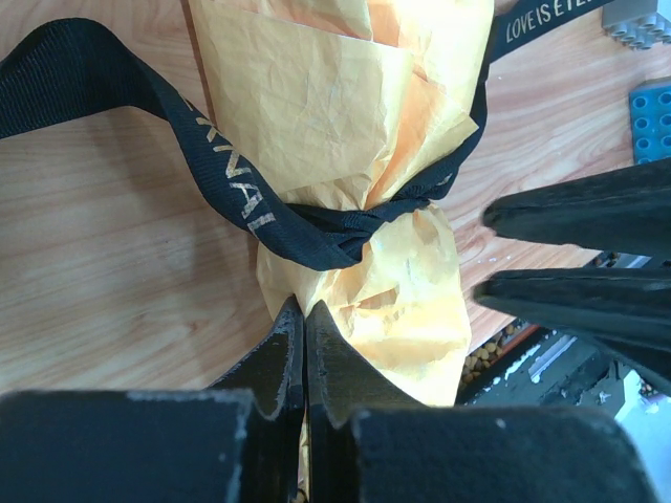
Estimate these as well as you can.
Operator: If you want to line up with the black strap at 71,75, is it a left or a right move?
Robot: Going by the photo, left.
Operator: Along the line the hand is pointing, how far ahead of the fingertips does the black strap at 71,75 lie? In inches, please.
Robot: The black strap at 71,75 is 1.0 inches ahead.
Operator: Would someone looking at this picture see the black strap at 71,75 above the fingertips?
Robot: Yes.
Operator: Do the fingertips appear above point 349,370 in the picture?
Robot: Yes.
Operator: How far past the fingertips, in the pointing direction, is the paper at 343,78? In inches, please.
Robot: About 0.7 inches.
